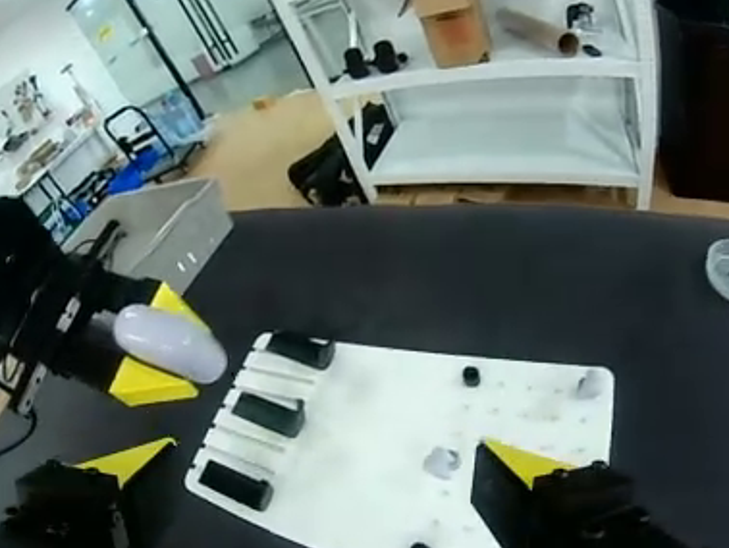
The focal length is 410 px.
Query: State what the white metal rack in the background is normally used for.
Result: storing things on shelves
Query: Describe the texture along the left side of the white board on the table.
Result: It has a row of raised ridges with grooves between them.
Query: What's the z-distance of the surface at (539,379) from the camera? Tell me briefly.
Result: Roughly 25.2 cm from the viewpoint.
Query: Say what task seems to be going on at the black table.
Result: a robot handling small objects
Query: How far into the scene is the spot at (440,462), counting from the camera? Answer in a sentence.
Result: It's about 20.9 cm away.
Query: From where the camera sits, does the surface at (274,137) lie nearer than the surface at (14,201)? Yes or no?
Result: no
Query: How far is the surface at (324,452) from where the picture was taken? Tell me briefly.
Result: Depth: 26.6 cm.
